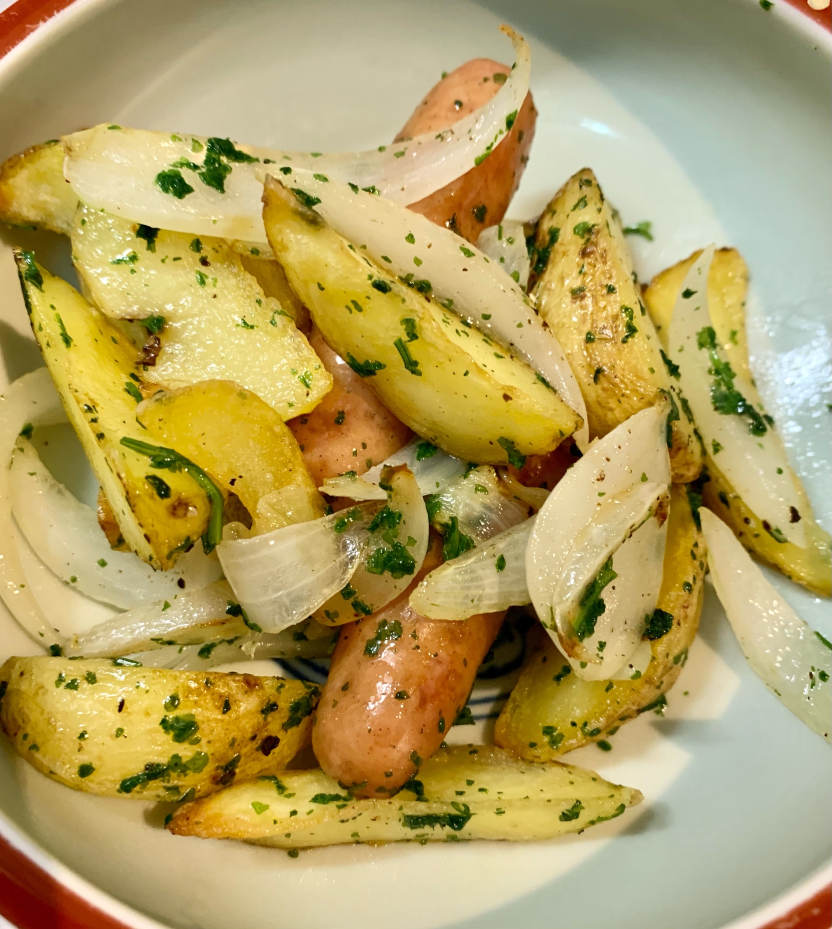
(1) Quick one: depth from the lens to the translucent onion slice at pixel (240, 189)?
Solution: 0.149 m.
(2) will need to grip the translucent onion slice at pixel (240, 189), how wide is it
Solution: 0.015 m.
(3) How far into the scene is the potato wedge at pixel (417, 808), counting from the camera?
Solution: 0.150 m.
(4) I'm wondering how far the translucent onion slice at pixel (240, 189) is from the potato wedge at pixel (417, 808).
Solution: 0.102 m.
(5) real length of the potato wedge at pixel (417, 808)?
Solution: 0.075 m.
